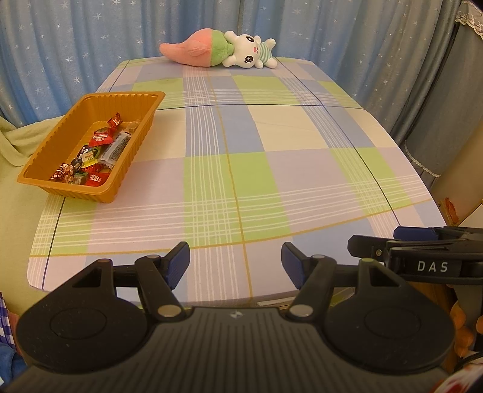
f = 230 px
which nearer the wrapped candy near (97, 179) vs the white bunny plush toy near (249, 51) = the wrapped candy
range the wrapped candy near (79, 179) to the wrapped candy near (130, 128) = 162 millimeters
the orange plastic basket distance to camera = 423 millimeters
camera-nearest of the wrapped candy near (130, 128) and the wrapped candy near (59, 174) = the wrapped candy near (59, 174)
